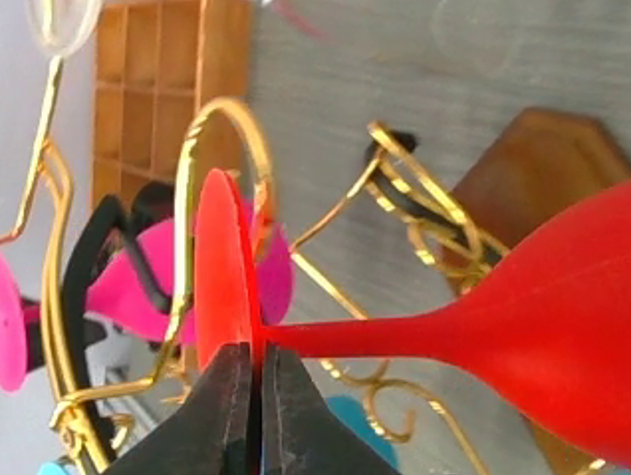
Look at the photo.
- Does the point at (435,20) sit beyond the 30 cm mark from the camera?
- Yes.
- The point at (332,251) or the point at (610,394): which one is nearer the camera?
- The point at (610,394).
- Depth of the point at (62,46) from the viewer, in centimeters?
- Approx. 26.1 cm.
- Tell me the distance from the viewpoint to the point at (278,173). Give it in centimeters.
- Approx. 66.9 cm.
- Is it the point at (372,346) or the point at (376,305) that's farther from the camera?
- The point at (376,305).
